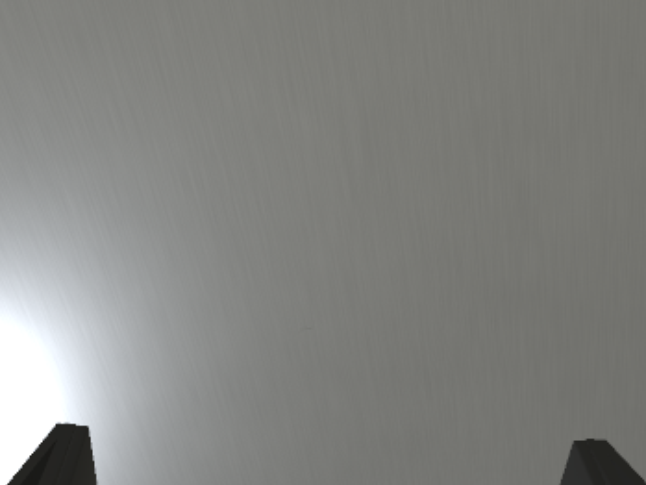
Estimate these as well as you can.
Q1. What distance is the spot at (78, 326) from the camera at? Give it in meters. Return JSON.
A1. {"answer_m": 0.260}

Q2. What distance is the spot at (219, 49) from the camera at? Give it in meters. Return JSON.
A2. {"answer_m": 0.215}

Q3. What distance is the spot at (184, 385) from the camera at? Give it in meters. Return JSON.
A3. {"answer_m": 0.276}

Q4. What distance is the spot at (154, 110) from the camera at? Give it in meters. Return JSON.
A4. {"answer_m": 0.223}

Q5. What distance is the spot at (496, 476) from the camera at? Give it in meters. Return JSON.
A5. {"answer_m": 0.306}

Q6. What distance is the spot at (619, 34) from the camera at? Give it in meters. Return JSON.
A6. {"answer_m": 0.221}

